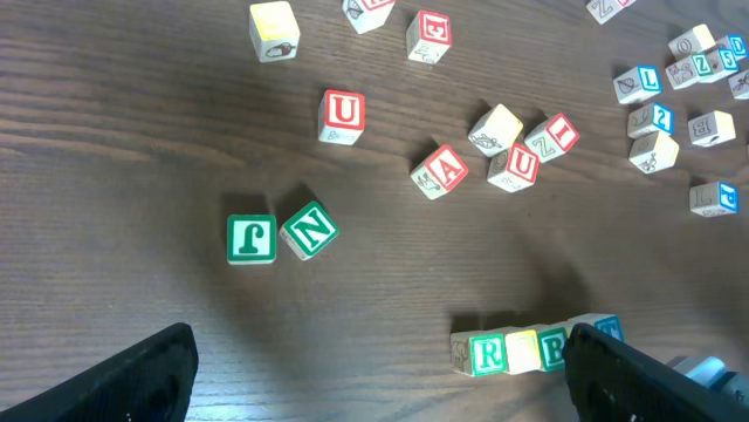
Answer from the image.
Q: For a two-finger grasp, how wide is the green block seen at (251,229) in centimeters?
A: 3.0 cm or so.
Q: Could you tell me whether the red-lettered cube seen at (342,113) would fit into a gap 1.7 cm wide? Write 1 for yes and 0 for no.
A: 0
